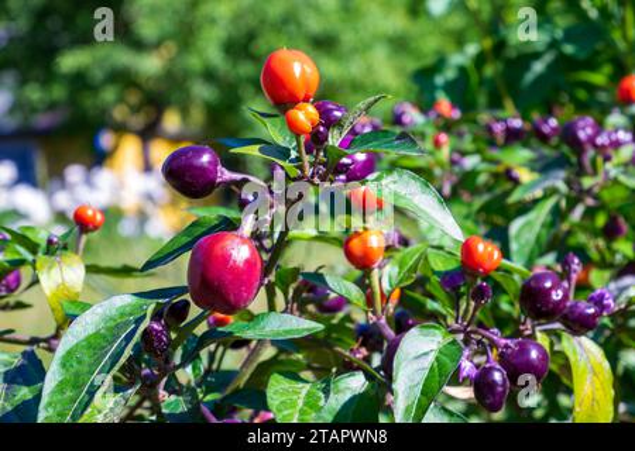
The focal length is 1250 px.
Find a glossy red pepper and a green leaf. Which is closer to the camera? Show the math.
Glossy red pepper: pixel (480, 255), depth: about 43.0 cm
Green leaf: pixel (95, 351), depth: about 37.7 cm
Comparison: 37.7 < 43.0
Answer: green leaf
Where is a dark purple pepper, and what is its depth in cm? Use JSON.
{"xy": [192, 171], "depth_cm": 39.5}
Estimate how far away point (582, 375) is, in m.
0.44
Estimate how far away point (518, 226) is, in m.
0.56
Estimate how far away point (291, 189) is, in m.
0.40
